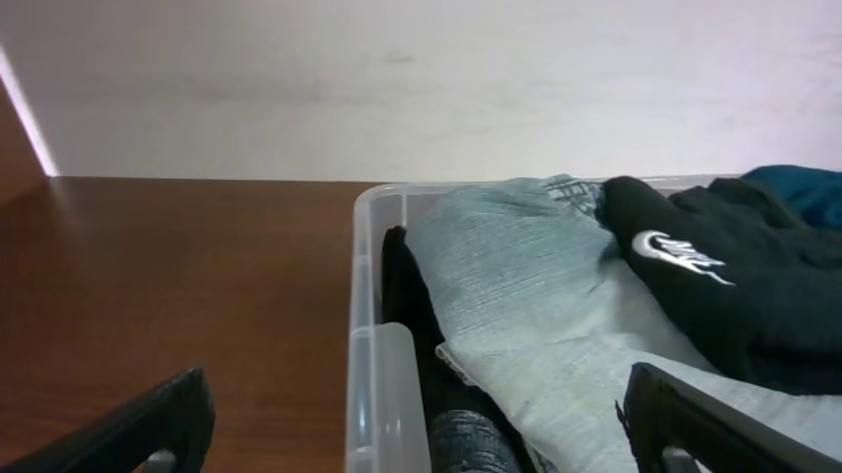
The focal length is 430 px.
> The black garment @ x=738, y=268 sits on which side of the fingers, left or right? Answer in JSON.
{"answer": "right"}
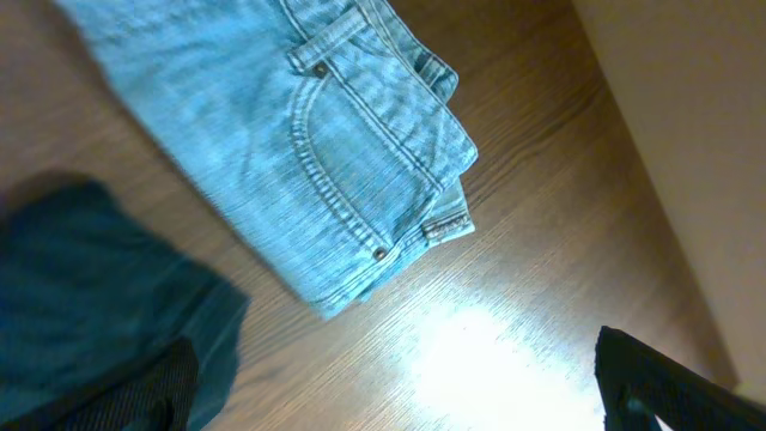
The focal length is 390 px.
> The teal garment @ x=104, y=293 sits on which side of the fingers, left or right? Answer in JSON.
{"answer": "left"}
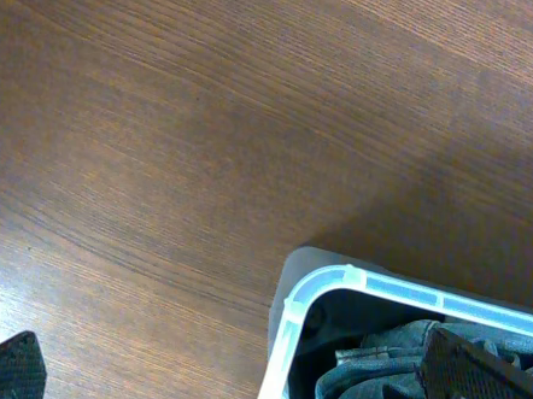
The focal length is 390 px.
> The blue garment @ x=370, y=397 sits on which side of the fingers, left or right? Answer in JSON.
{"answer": "right"}
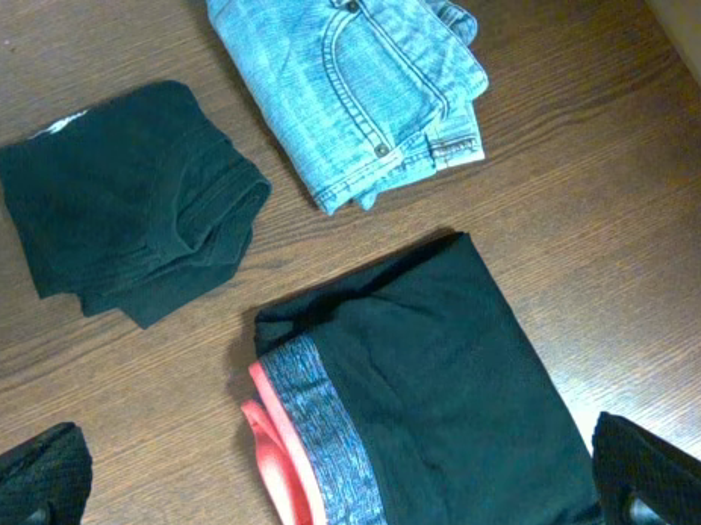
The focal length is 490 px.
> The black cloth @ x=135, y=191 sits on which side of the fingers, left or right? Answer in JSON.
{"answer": "left"}
